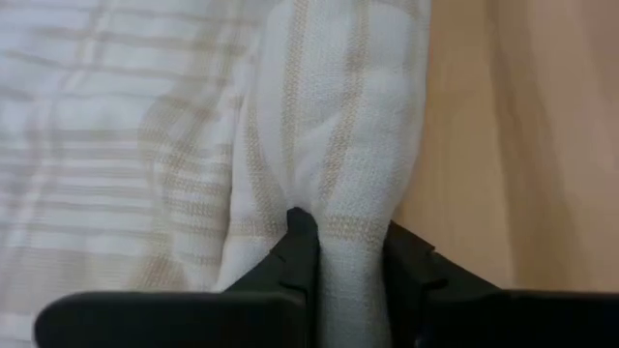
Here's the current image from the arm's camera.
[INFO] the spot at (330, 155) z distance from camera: 85 mm
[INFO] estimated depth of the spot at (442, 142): 124 mm
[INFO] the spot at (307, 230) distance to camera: 88 mm
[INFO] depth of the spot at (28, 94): 143 mm
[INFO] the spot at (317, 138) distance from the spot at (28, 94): 146 mm
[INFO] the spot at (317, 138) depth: 90 mm
